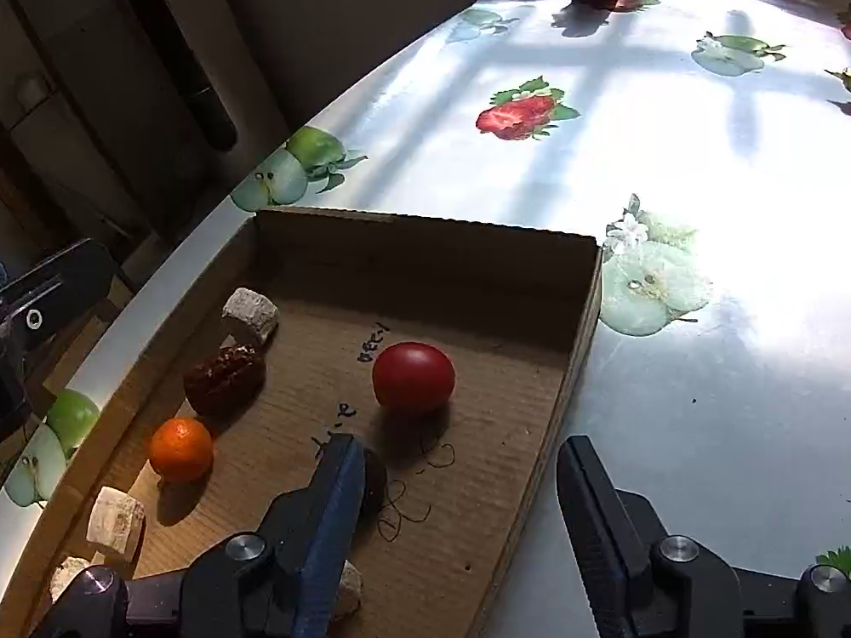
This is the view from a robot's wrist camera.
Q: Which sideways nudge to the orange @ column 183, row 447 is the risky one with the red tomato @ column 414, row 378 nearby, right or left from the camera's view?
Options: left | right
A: right
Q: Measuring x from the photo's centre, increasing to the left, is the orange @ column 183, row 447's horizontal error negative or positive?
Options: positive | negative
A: positive
